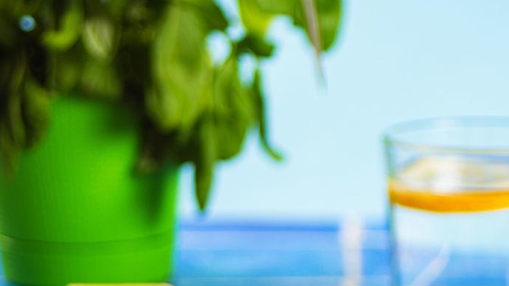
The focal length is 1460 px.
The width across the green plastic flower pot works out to 10.8 cm.
